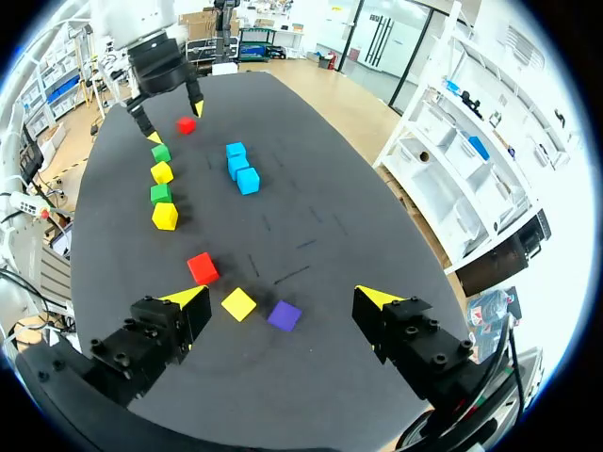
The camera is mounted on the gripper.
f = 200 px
please estimate depth for pixel (321, 334)
Options: 0.044 metres | 0.077 metres | 0.135 metres | 0.235 metres
Answer: 0.235 metres
Find the distance between the purple cube at pixel (283, 314) and the camera.
Options: 0.215 metres | 0.326 metres
Answer: 0.215 metres
is pixel (186, 317) behind pixel (313, 75) depth-wise
Options: No | Yes
Answer: No
How much deeper does pixel (417, 170) sit in the image than pixel (359, 214)?
Options: 0.466 metres | 1.993 metres | 0.964 metres | 4.118 metres
Answer: 0.964 metres
